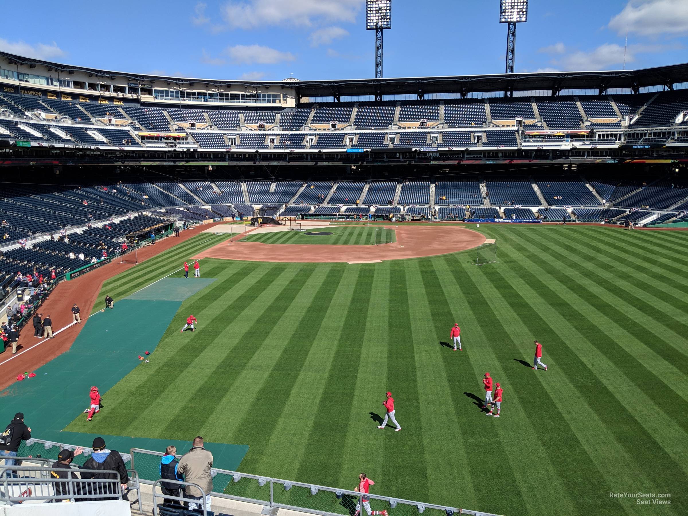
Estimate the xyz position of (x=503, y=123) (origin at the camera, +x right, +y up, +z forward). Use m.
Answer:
(27.93, 23.46, 75.69)

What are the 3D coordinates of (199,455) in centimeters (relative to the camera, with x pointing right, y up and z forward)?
(-276, -377, 827)

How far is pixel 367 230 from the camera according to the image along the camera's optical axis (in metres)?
58.0

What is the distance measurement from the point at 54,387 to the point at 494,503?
17.4m

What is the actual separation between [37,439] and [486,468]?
1252 cm

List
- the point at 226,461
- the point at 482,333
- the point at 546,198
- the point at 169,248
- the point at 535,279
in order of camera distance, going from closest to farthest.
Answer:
1. the point at 226,461
2. the point at 482,333
3. the point at 535,279
4. the point at 169,248
5. the point at 546,198

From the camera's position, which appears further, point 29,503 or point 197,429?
point 197,429

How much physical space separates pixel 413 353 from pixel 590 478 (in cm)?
909

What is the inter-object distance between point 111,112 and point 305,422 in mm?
77368

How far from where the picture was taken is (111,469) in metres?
8.52

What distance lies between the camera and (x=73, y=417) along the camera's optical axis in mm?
15672

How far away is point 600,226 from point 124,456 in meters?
60.4

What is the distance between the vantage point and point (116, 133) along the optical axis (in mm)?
68812

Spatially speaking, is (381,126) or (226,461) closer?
(226,461)

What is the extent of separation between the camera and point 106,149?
63.1 m

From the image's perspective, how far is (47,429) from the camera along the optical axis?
48.9ft

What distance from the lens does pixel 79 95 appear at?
7419cm

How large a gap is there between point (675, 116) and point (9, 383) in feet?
269

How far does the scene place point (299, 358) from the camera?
65.2ft

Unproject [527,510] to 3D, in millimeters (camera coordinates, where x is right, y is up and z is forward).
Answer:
(4705, -6458, 11062)

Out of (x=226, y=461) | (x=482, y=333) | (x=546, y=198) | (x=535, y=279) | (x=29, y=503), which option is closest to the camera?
(x=29, y=503)

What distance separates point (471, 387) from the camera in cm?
1714
